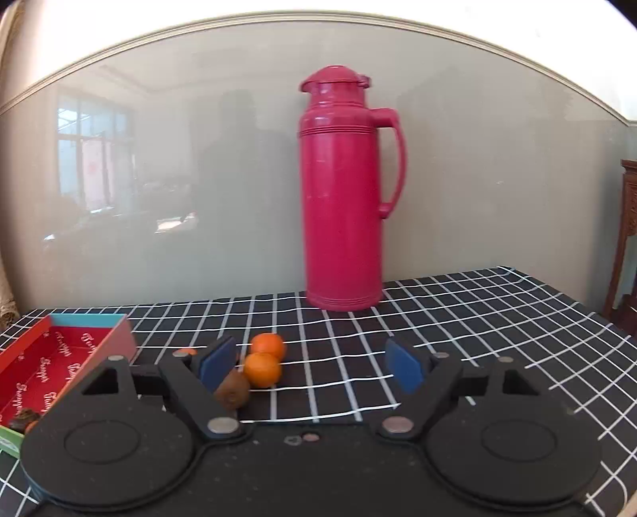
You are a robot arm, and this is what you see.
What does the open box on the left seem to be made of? It looks like it is made of cardboard.
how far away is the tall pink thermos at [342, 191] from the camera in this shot Around 41.5 centimeters.
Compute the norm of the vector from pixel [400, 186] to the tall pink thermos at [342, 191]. Around 8.7 centimeters.
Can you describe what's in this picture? A tall pink flask with a handle stands on a black and white checked surface, with some small orange fruits and an open red-lined box nearby, and a black gripper in front.
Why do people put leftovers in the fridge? The cold slows the growth of germs, so the food stays good for longer.
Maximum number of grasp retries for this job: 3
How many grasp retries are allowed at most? 3 retries
